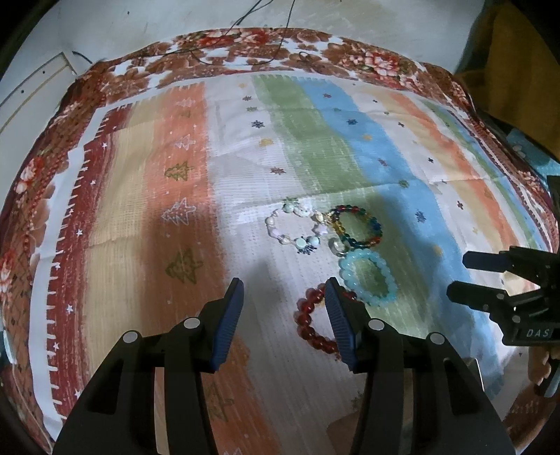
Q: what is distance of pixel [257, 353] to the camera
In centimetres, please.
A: 16.9cm.
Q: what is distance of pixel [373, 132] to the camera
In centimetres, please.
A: 37.1cm.
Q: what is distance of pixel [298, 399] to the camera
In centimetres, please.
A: 15.0cm.
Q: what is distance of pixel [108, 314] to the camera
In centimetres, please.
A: 15.9cm.
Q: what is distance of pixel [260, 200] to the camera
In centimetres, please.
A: 25.5cm.
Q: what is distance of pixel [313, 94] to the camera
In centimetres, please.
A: 42.2cm.
